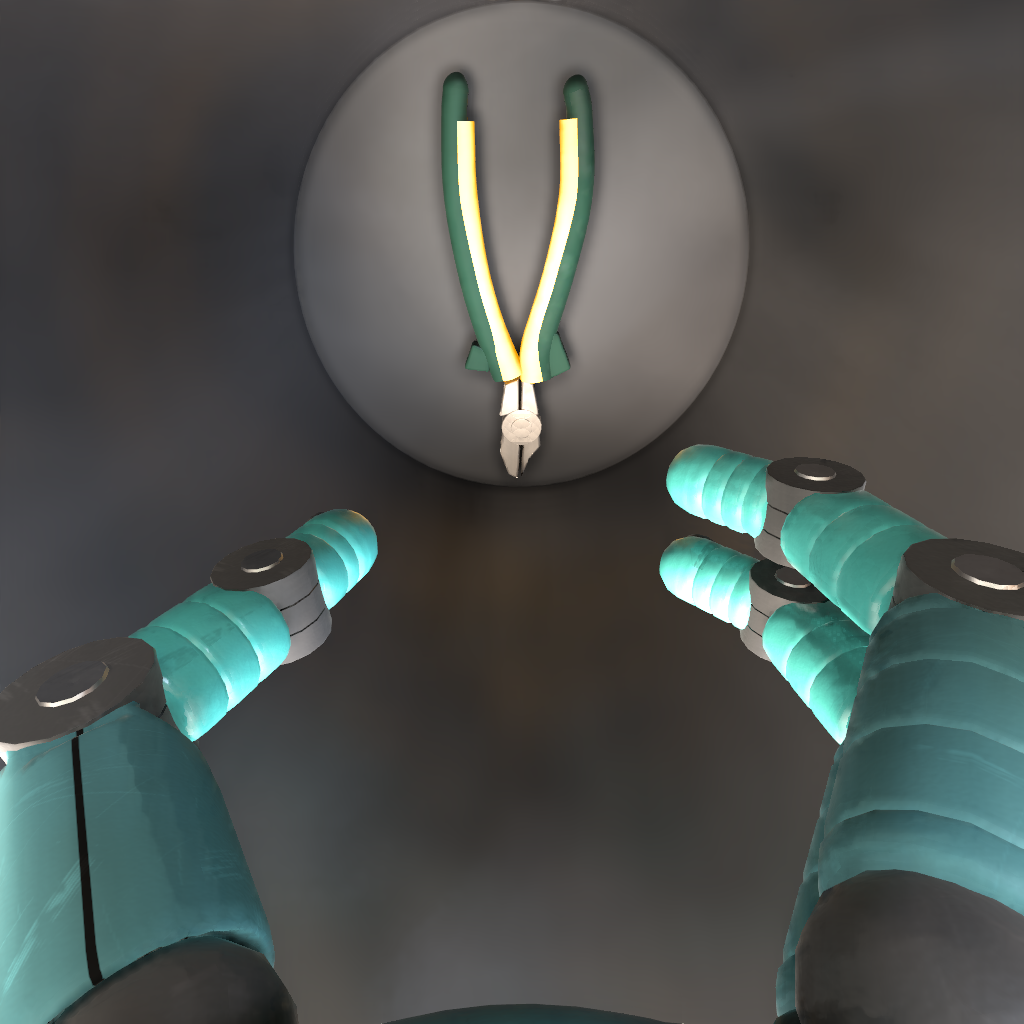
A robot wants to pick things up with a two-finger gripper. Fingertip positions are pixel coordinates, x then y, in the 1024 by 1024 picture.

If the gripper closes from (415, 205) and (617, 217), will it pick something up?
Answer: Yes

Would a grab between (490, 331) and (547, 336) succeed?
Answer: No

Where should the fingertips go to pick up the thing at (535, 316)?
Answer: [[439, 310], [588, 317]]

